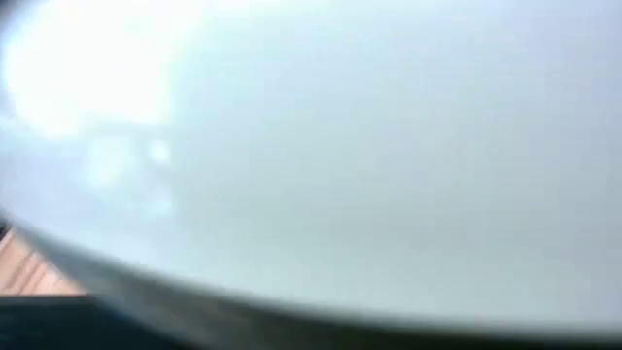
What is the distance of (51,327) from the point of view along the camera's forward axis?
1.38 inches
